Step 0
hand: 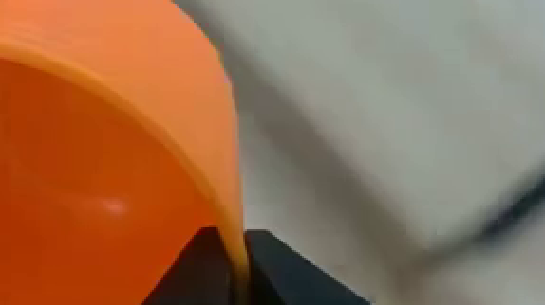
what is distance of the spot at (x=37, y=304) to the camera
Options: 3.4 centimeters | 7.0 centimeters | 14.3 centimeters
14.3 centimeters
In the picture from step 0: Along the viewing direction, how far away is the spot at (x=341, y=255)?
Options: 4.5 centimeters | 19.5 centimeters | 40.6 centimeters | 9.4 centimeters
40.6 centimeters
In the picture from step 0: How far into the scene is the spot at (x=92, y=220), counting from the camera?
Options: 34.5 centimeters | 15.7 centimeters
15.7 centimeters
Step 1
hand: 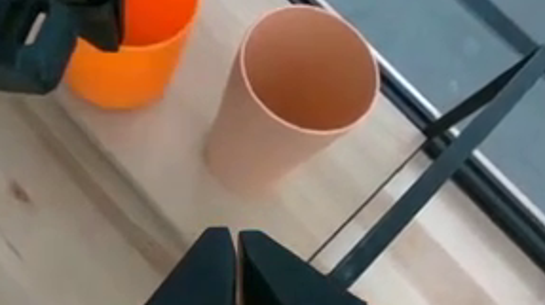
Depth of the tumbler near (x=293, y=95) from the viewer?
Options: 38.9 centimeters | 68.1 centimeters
38.9 centimeters
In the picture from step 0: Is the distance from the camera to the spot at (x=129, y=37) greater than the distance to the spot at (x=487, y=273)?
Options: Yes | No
No
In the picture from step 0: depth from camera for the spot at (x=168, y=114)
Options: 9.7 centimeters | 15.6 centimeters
9.7 centimeters
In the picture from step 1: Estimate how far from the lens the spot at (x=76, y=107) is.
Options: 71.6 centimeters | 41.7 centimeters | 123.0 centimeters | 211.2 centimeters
41.7 centimeters
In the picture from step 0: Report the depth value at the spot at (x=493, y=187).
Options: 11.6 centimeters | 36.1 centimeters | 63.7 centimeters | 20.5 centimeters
36.1 centimeters
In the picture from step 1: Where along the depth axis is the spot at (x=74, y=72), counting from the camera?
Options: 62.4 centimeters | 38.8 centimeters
38.8 centimeters
